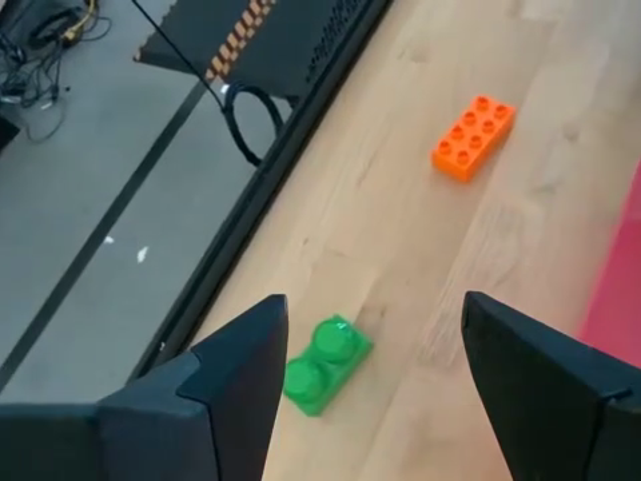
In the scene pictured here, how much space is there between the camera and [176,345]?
1.078 ft

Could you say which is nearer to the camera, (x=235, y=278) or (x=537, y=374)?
(x=537, y=374)

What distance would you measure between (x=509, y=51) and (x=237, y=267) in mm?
297

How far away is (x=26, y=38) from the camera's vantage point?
210.8 centimetres

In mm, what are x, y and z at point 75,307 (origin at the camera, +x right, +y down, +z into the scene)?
(-811, 224, 1447)

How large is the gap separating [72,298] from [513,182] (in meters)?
1.524

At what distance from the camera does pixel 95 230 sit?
1.558 meters

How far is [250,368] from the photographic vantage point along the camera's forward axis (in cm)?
7.6

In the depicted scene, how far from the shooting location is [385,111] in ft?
1.242

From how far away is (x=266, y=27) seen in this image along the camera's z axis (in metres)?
1.741

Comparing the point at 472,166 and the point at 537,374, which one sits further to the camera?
the point at 472,166

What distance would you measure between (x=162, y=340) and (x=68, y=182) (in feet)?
5.409

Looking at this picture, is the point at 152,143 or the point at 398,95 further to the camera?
the point at 152,143

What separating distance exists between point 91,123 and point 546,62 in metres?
1.881

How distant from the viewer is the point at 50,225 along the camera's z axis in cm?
163.9

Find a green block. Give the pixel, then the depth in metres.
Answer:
(325, 361), 0.277 metres

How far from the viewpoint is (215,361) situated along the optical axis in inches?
2.79

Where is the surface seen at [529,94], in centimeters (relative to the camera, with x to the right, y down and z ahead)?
(17.0, -11.9, 34.4)
